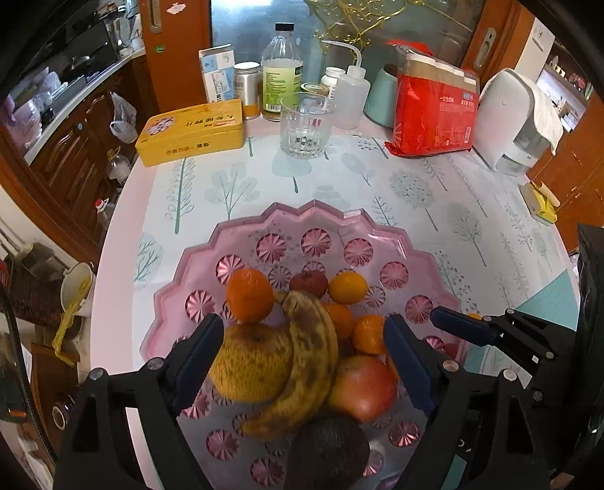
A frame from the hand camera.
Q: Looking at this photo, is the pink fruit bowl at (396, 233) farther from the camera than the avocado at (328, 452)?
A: Yes
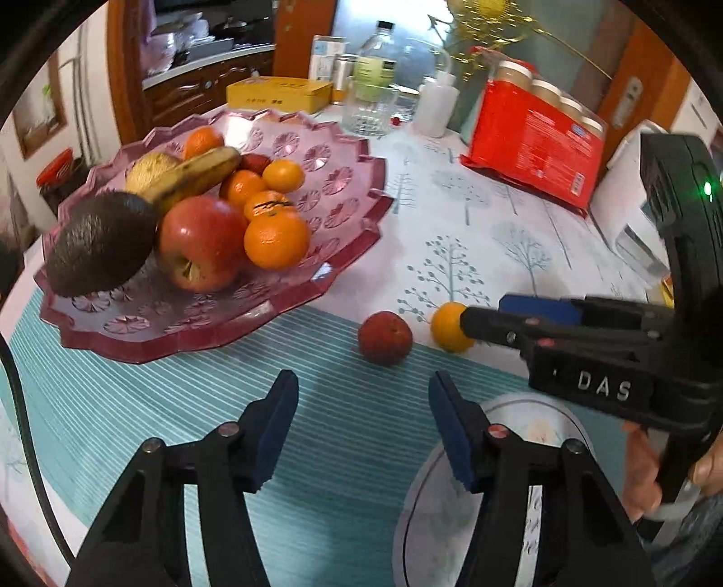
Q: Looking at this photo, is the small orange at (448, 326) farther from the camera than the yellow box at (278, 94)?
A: No
